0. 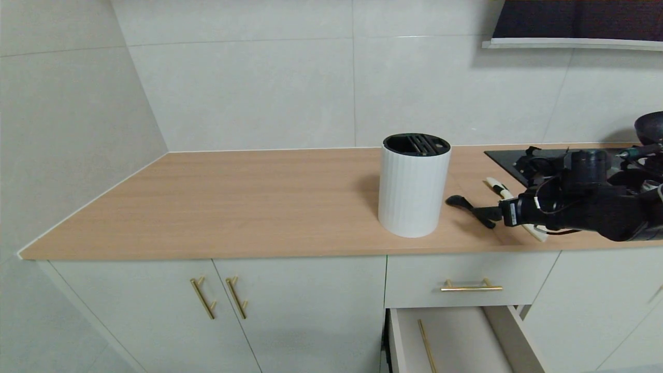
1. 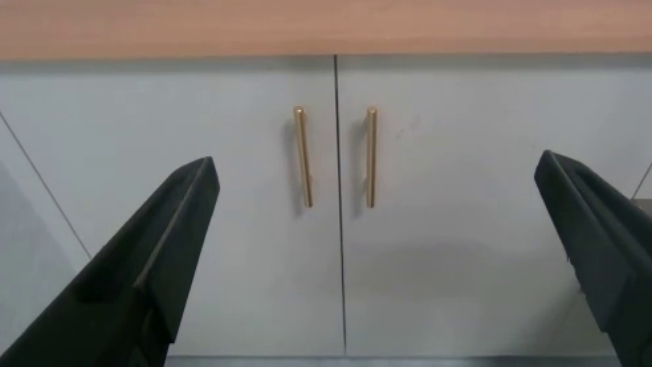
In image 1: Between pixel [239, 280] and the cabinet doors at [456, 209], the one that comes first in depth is the cabinet doors at [456, 209].
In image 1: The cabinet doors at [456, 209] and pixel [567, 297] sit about 33.1 cm from each other.
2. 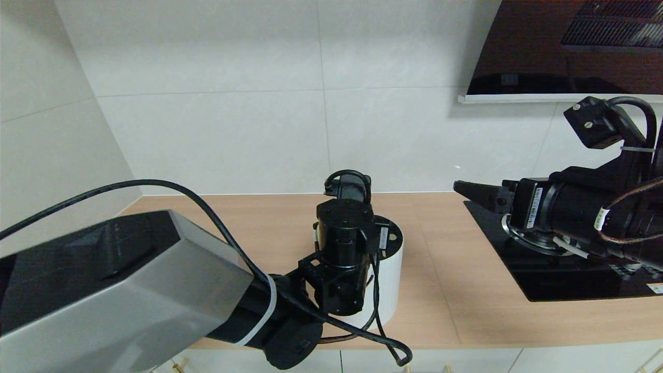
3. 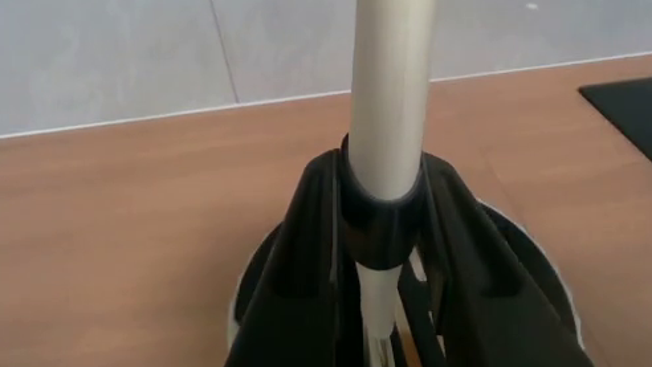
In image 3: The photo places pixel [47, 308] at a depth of 41.0 cm.
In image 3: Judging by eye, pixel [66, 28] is 58.4 cm from the camera.
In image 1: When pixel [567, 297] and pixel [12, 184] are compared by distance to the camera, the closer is pixel [12, 184].
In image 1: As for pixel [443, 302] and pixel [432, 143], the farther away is pixel [443, 302].
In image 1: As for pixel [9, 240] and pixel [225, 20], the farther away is pixel [9, 240].
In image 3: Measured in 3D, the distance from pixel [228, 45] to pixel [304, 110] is 14.0 cm.
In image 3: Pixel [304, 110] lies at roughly 64.3 cm from the camera.
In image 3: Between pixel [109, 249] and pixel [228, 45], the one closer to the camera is pixel [109, 249].
